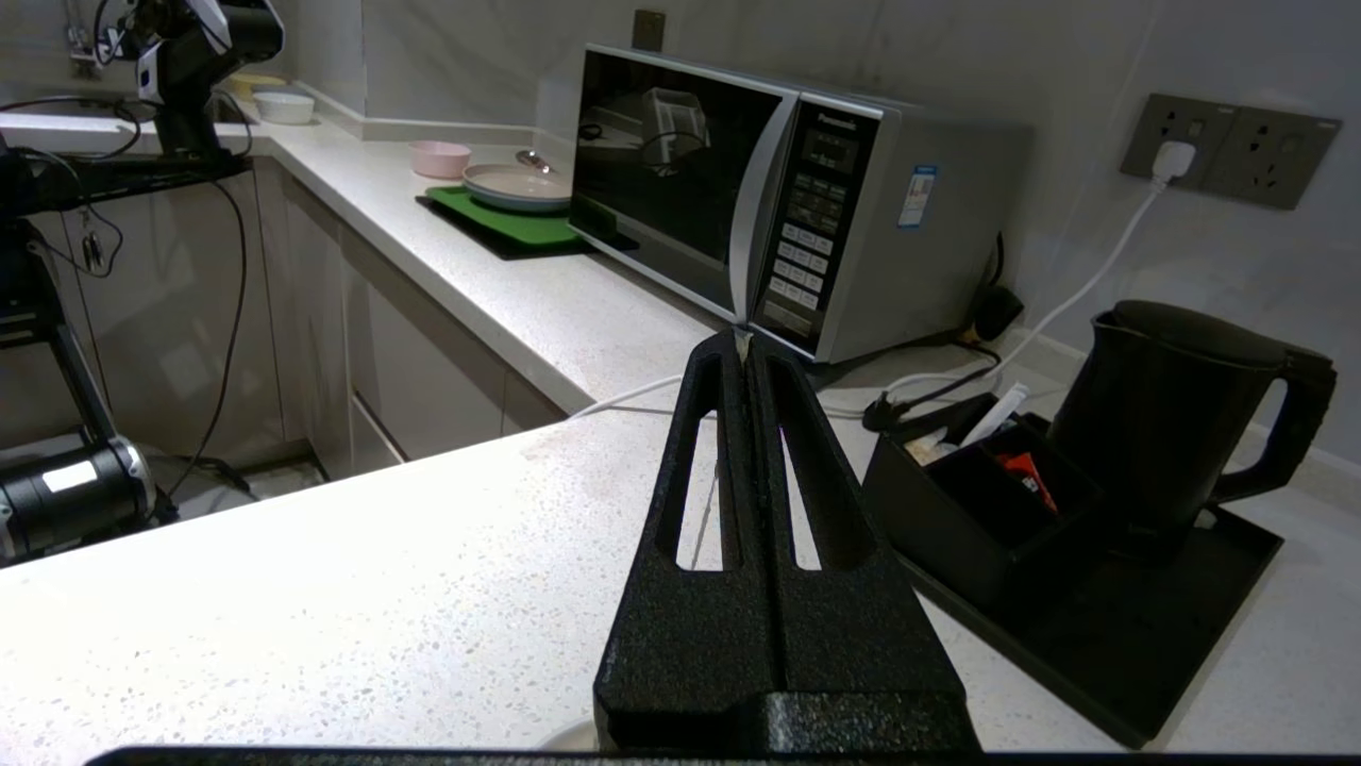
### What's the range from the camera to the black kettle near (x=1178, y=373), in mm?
Depth: 509 millimeters.

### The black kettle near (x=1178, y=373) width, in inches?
It's about 7.3 inches across.

